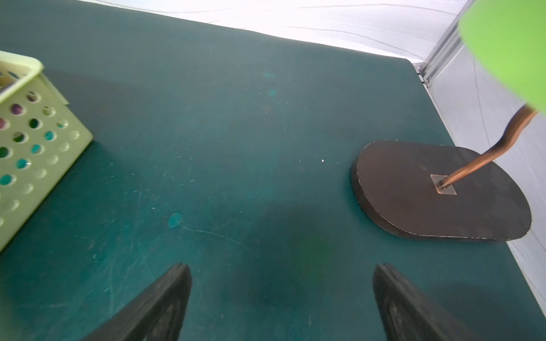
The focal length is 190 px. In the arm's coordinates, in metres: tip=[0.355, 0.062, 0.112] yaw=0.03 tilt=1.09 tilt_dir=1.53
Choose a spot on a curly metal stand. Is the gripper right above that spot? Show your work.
Curly metal stand: at (487, 157)
Spot straight below the gripper: (265, 292)
Error right in the image ≈ 0.208 m
Error up in the image ≈ 0.104 m
Image right, in the arm's axes = (cos(yaw), sin(yaw)) = (cos(0.03), sin(0.03)) = (1.000, 0.030)
Image up, in the arm's axes = (-sin(yaw), cos(yaw)) = (-0.030, 1.000)
Move = error right × image right + error up × image up = 0.208 × (1.000, 0.030) + 0.104 × (-0.030, 1.000) = (0.205, 0.110) m
Target = tip + move = (0.355, 0.062) + (0.205, 0.110) = (0.560, 0.172) m
Distance to move = √(0.205² + 0.110²) = 0.233 m
Lined up (within 0.02 m)? 0.233 ≥ 0.02, so no
